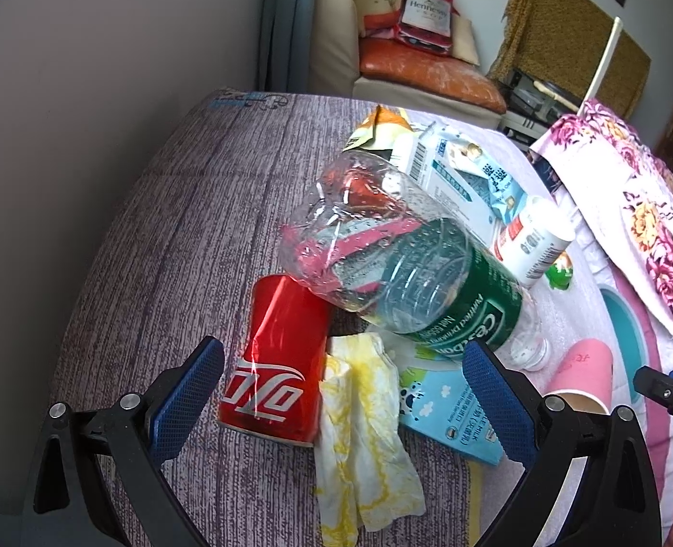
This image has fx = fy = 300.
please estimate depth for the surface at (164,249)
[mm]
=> The depth is 227mm.
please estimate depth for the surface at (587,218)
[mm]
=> The depth is 512mm.
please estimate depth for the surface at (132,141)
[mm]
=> The depth is 337mm.
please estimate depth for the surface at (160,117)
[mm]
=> The depth is 395mm.
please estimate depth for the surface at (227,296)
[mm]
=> The depth is 215mm.
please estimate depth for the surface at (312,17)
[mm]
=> The depth is 686mm.
